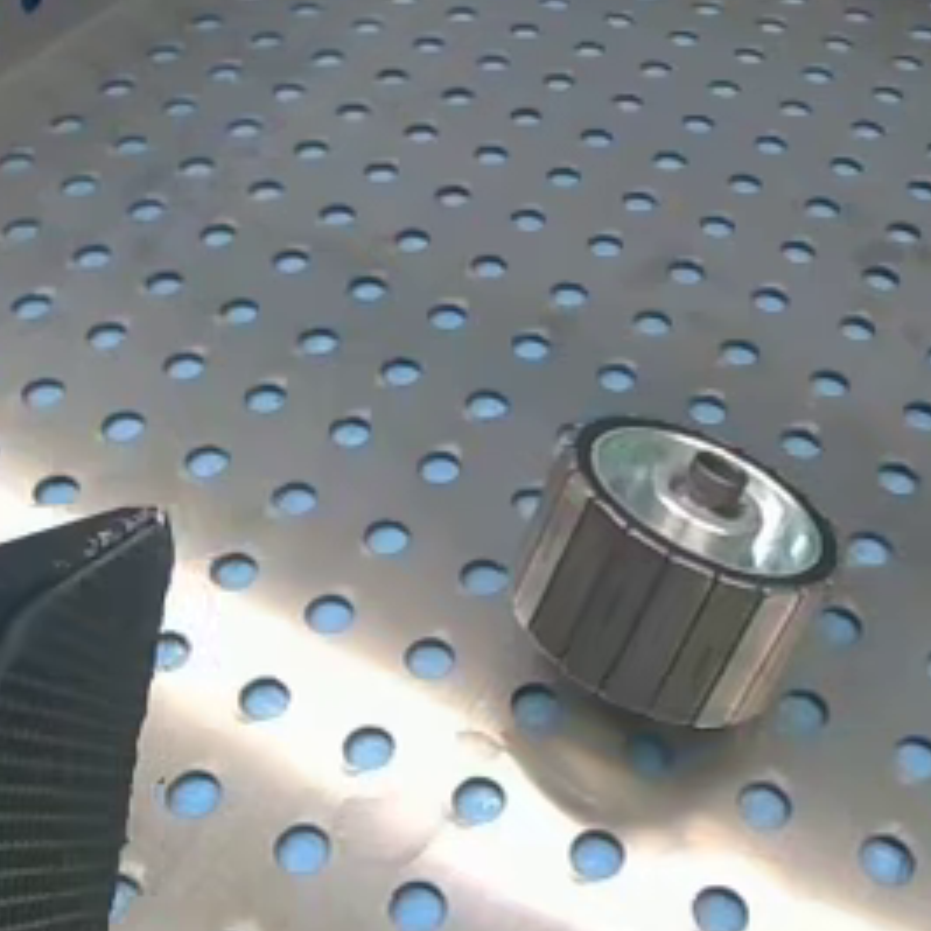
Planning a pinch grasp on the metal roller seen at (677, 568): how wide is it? 3.4 cm
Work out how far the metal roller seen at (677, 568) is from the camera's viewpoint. 16.4 cm
